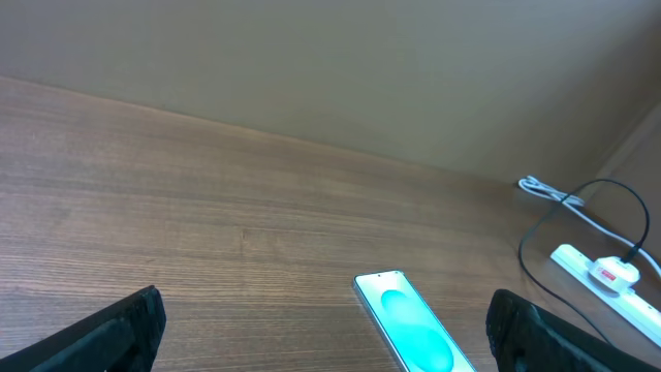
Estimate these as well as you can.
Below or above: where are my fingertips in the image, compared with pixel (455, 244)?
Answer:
The fingertips appear below pixel (455, 244) in the image.
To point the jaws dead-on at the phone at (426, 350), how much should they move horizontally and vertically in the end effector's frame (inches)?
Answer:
Move the gripper 3.5 inches to the right and 7.9 inches down.
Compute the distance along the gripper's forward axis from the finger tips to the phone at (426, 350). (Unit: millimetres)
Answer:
It's 140 millimetres.
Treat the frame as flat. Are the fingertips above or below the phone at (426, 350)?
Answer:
In the frame, the fingertips are above the phone at (426, 350).
